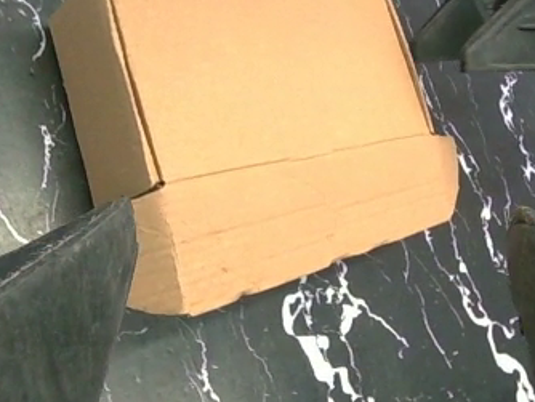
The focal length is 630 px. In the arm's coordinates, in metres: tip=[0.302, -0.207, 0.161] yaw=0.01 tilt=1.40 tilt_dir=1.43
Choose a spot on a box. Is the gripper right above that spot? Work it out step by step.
Box: at (245, 104)
Going straight down, the gripper lands at: (74, 315)
Gap right in the picture ≈ 0.036 m
Gap up in the picture ≈ 0.085 m
Picture right, in the arm's axes = (cos(yaw), sin(yaw)) = (cos(0.01), sin(0.01)) = (1.000, 0.010)
Picture up, in the arm's axes = (-sin(yaw), cos(yaw)) = (-0.010, 1.000)
Move = gap right * picture right + gap up * picture up = 0.036 * (1.000, 0.010) + 0.085 * (-0.010, 1.000) = (0.035, 0.085) m
Goal = tip + move = (0.302, -0.207) + (0.035, 0.085) = (0.337, -0.122) m
Length of the move = sqrt(0.035^2 + 0.085^2) = 0.092 m
Lined up (within 0.02 m)? 0.092 >= 0.02, so no
